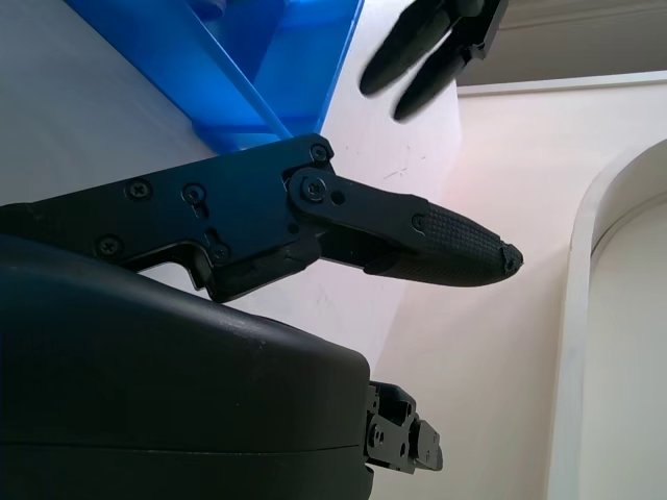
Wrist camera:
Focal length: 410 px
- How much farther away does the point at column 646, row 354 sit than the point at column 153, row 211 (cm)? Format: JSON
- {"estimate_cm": 79.9}
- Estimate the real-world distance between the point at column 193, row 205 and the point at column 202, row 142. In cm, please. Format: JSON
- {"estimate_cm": 22.4}
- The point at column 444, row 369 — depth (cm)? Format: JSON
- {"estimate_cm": 88.5}
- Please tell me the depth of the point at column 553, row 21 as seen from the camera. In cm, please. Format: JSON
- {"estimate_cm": 164.0}
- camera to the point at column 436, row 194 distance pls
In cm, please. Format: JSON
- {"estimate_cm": 77.2}
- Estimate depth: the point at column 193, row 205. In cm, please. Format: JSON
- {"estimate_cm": 7.9}
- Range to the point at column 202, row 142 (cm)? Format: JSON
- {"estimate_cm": 28.2}
